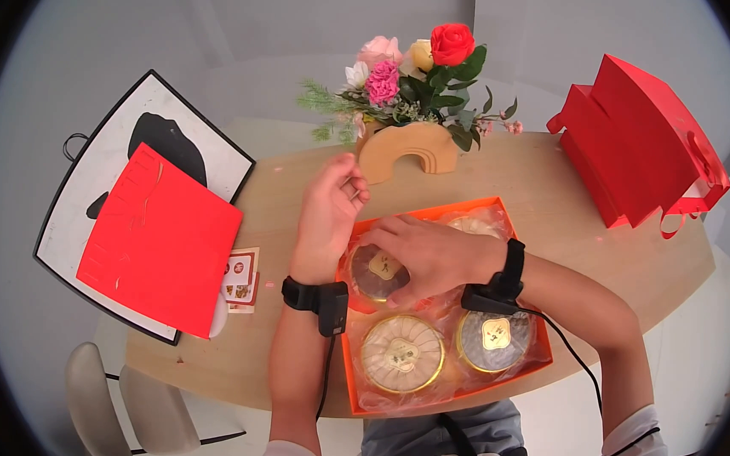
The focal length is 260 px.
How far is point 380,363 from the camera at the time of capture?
1.024 ft

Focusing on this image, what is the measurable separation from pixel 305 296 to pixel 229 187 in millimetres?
405

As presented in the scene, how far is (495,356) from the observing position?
0.290 meters

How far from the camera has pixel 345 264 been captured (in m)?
0.394

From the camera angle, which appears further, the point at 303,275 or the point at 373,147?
the point at 373,147

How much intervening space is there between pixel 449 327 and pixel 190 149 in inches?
24.49

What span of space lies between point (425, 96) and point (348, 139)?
0.151 m

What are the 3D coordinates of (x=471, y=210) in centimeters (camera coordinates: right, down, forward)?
(17.3, -2.8, 40.1)

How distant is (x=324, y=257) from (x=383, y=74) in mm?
264

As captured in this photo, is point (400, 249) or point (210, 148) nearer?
point (400, 249)

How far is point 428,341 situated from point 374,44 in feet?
1.568

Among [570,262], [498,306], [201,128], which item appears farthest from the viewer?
[201,128]

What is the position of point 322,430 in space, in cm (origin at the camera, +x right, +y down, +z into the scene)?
(-34.4, 156.8, 155.8)

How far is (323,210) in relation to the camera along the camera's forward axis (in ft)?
0.990

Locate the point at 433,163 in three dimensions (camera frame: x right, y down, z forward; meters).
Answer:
(0.142, -0.135, 0.521)

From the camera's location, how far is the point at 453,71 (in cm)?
29.0

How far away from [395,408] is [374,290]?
166 millimetres

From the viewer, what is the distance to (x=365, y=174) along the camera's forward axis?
0.501 metres

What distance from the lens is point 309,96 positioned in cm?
38.0

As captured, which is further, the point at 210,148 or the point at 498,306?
the point at 210,148

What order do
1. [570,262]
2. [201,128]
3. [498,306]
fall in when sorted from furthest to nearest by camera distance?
1. [201,128]
2. [570,262]
3. [498,306]

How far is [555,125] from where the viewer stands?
19.84 inches

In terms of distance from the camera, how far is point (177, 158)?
459 millimetres
